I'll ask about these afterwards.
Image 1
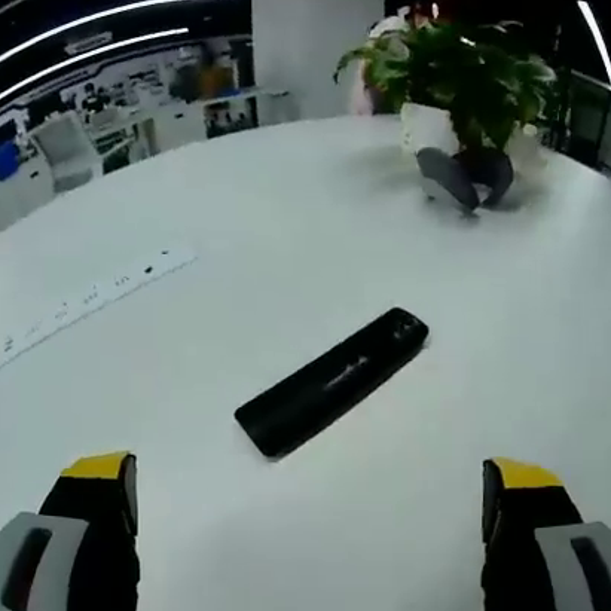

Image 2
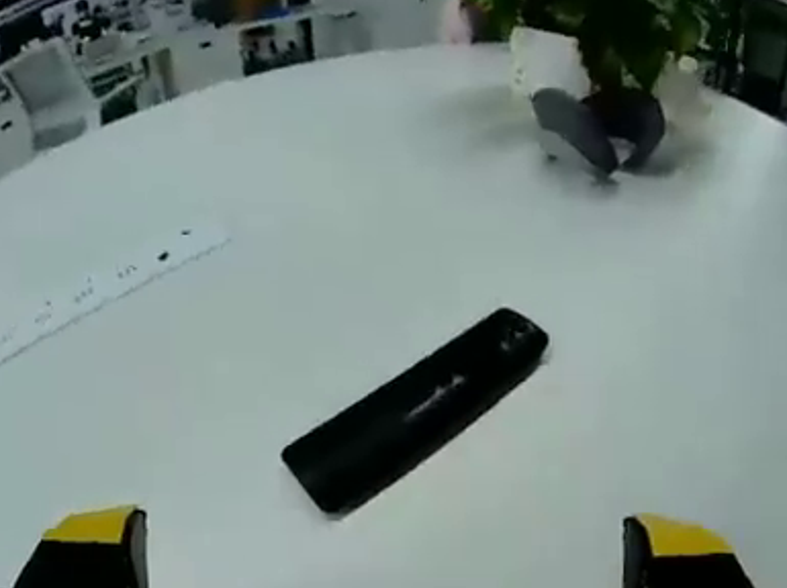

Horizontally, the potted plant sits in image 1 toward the right.
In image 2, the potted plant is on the right.
